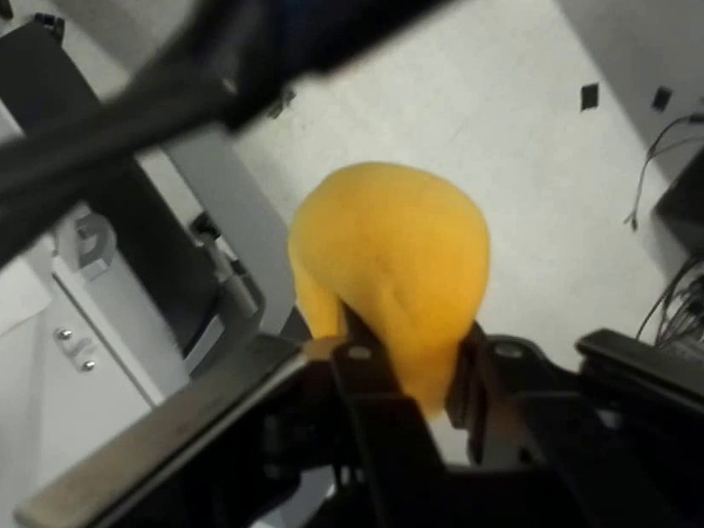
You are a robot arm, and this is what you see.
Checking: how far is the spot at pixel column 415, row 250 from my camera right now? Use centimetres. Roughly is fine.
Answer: 15 centimetres, roughly.
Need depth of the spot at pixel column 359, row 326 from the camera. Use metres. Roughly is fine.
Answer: Maybe 0.15 metres.
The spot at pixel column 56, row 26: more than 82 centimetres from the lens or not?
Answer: yes
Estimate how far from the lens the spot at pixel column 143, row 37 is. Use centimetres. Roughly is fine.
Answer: About 113 centimetres.
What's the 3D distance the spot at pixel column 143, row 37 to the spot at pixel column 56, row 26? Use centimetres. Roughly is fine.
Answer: About 15 centimetres, straight-line.
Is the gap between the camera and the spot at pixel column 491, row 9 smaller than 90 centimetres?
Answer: no
